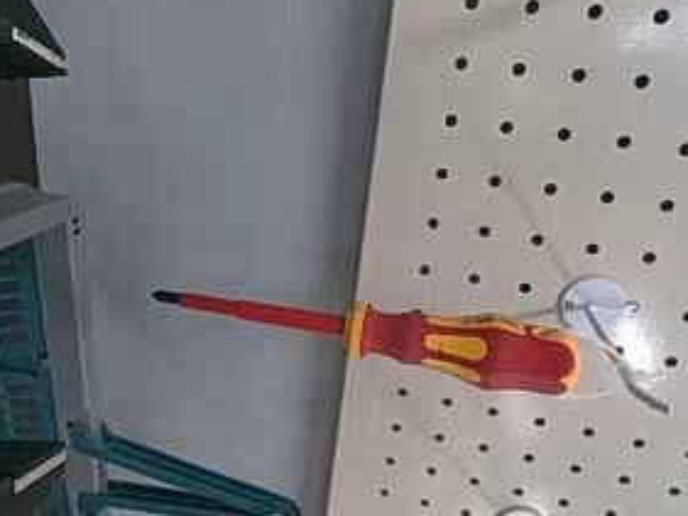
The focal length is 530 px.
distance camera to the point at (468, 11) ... 27.3 cm.
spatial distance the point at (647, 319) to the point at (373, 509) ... 22.9 cm.
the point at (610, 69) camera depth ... 26.9 cm.
